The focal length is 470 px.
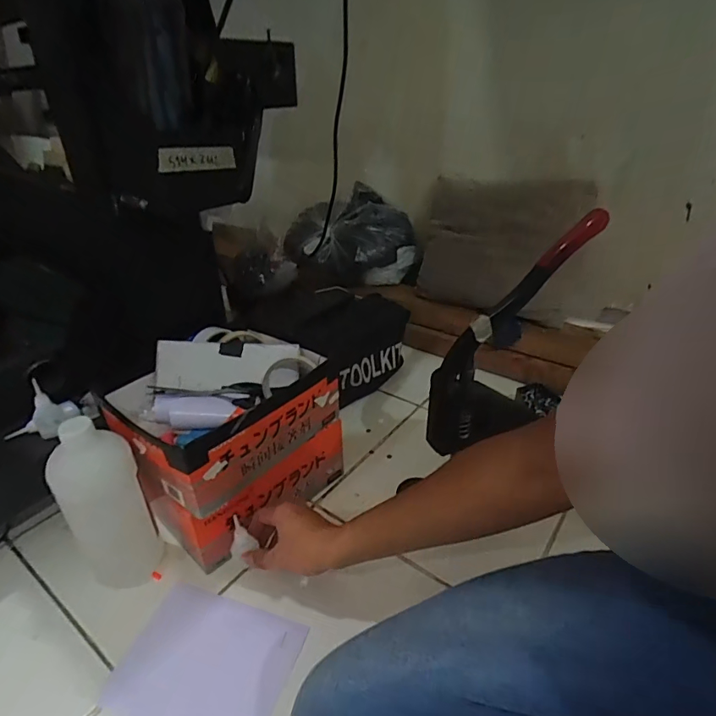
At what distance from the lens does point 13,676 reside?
19.68 inches

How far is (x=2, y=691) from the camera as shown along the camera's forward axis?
488mm

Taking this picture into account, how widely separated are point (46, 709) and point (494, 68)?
2.944ft

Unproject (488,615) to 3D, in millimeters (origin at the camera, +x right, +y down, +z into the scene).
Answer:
(103, 203, 371)

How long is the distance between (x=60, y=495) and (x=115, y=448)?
0.226ft

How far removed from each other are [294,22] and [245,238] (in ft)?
3.01

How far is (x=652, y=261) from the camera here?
1.03 meters

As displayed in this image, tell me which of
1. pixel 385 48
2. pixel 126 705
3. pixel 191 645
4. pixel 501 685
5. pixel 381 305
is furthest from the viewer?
pixel 381 305

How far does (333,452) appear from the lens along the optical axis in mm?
705

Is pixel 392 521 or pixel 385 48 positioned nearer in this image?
pixel 392 521

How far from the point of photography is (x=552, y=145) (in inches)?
36.75

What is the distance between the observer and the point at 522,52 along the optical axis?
1.811 ft

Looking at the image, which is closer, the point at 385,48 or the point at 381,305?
the point at 385,48

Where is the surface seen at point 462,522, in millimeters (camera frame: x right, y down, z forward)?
(101, 160, 456)

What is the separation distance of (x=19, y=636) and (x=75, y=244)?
0.48 m

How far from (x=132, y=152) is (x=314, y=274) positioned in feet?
2.07

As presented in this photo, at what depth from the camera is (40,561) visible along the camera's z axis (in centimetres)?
61.6

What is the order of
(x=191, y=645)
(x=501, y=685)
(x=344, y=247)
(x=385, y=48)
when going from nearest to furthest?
(x=501, y=685) < (x=191, y=645) < (x=385, y=48) < (x=344, y=247)

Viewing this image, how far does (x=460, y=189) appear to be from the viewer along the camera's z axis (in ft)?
3.14

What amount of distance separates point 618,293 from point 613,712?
930 millimetres

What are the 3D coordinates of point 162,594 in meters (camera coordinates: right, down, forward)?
(-0.237, 0.288, 0.572)

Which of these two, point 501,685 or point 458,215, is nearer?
point 501,685

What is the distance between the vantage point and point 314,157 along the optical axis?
3.672 ft
